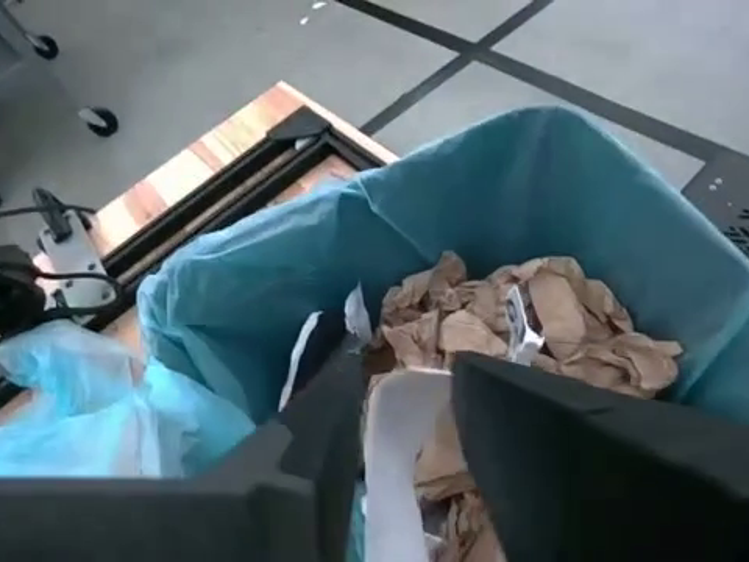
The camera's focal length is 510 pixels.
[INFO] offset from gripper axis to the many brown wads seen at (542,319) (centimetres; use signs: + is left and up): (-6, -3)
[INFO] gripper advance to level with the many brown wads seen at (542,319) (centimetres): 9
